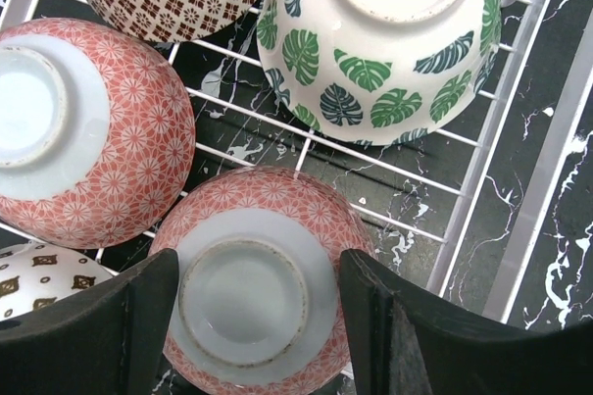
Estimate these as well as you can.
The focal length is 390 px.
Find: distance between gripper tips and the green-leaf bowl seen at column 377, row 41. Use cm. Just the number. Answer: 10
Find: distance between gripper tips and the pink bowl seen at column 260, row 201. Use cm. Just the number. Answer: 2
